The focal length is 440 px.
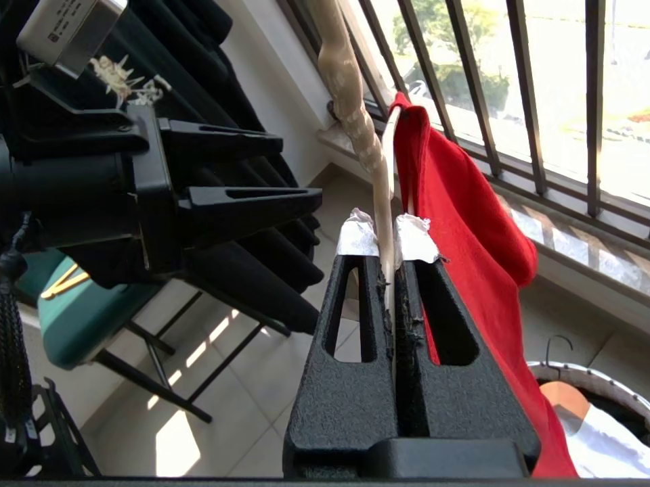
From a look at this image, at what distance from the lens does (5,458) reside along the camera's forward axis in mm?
502

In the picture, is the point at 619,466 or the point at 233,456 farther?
the point at 233,456

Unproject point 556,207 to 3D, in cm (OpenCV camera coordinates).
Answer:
(52.2, -8.0, 95.3)

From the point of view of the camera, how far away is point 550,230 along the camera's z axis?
39.77 inches

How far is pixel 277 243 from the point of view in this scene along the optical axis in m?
0.80

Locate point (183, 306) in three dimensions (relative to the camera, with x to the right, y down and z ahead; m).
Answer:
(-0.610, 0.271, 1.924)

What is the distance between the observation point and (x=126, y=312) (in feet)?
3.94

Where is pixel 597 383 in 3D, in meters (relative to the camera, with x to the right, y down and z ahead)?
(0.486, 0.249, 0.748)

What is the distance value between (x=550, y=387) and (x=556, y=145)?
19.52 inches

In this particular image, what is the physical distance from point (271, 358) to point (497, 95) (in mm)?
1174

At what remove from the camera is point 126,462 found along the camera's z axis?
174.2 centimetres

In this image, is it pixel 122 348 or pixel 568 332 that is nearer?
pixel 568 332

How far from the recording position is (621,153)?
78.8 cm

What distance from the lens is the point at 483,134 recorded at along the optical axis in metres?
1.01

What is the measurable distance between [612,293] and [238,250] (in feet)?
2.75

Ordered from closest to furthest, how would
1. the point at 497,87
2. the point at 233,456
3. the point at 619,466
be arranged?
the point at 619,466 → the point at 497,87 → the point at 233,456

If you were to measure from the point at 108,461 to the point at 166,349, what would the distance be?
488 millimetres

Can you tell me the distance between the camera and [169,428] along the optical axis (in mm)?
1712

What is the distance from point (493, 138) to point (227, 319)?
1280 mm

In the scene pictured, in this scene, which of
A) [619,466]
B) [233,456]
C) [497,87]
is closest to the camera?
[619,466]

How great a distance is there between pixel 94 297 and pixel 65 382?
0.82m

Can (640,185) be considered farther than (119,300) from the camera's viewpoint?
No

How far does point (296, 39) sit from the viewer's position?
1424mm
